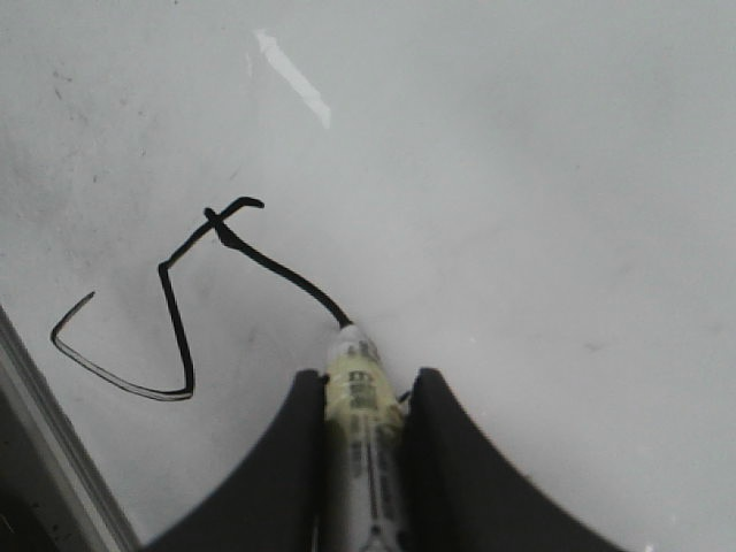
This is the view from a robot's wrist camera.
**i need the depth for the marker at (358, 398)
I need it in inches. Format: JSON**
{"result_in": 4}

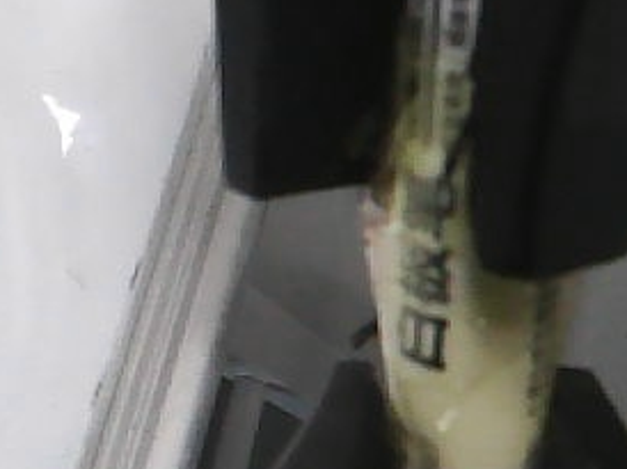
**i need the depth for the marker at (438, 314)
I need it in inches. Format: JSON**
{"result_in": 4}

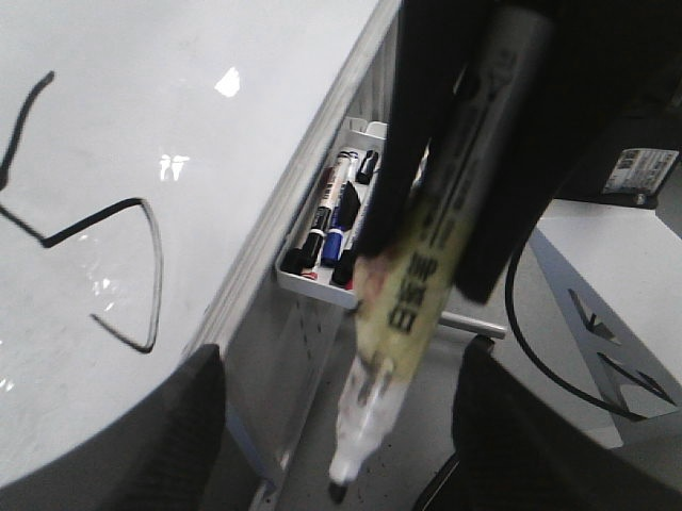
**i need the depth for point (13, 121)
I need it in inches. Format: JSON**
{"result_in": 9}

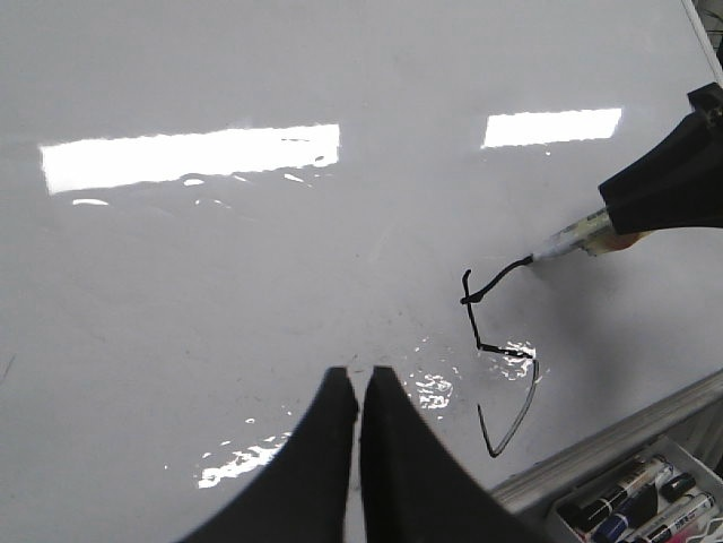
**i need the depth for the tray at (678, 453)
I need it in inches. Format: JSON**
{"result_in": 24}

